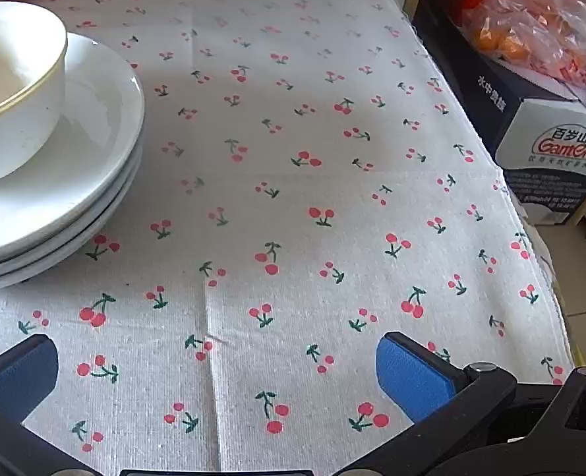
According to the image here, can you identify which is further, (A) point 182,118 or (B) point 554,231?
(B) point 554,231

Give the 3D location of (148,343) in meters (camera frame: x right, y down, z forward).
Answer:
(-0.061, 0.046, 0.202)

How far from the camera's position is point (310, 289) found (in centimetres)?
23.7

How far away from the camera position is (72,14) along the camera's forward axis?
0.355 metres

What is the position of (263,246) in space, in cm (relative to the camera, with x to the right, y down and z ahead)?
(-1.5, 0.4, 24.6)

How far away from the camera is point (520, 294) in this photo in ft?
0.840

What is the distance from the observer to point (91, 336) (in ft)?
0.652

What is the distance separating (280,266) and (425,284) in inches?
3.01

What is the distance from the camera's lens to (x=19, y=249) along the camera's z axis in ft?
0.557

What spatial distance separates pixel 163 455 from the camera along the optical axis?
0.574 feet

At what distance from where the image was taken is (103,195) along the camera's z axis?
0.643 feet

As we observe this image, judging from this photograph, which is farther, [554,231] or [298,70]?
[554,231]

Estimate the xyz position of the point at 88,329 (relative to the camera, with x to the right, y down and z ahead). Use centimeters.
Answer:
(-8.9, 4.1, 20.1)

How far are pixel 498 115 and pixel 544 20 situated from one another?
0.492 ft

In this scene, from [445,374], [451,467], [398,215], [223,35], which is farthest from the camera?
[223,35]

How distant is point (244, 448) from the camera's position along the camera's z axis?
7.21 inches

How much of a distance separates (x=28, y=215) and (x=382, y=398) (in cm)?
18.2

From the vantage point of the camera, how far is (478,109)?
625 mm

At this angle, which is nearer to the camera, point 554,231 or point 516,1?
point 516,1

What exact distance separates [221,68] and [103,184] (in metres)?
0.175

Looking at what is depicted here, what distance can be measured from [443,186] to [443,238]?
0.038 meters

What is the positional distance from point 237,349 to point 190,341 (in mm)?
21

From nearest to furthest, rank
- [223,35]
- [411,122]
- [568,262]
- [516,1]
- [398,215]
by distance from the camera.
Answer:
[398,215] < [411,122] < [223,35] < [516,1] < [568,262]
